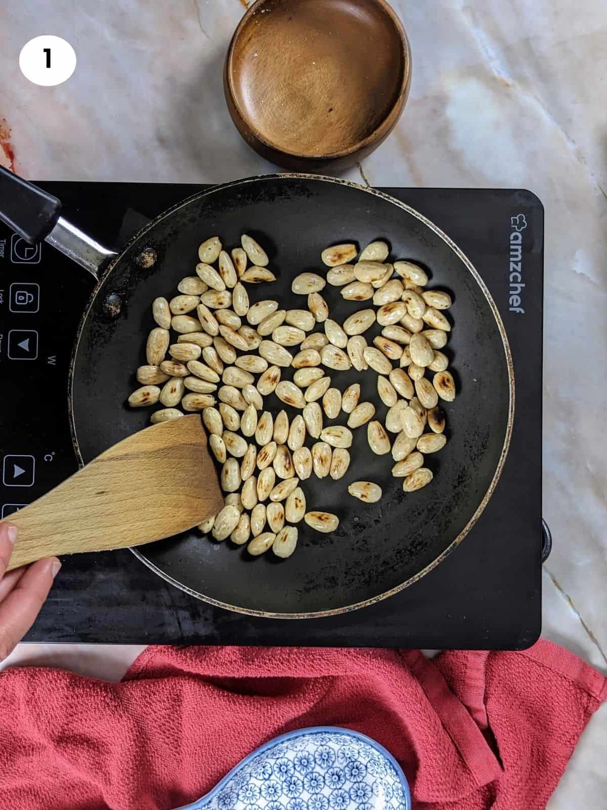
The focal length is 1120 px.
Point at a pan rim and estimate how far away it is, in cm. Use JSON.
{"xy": [494, 314], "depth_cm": 66.8}
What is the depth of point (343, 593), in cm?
69.2
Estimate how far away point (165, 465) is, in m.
0.643
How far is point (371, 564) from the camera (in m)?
0.697
